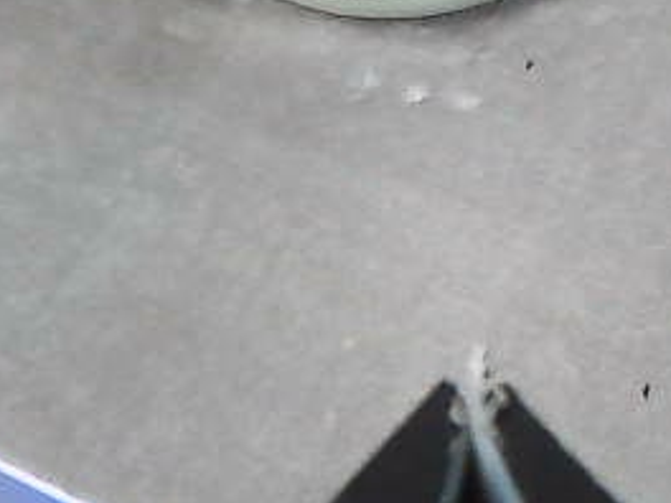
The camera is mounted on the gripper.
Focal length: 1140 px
| the surface at [189, 499] camera range | 46 centimeters |
| estimated depth of the surface at [202, 339] | 49 centimeters |
| lens-to-surface at [435, 26] distance | 54 centimeters |
| the surface at [318, 483] behind the surface at [514, 468] (depth) | 35 centimeters |
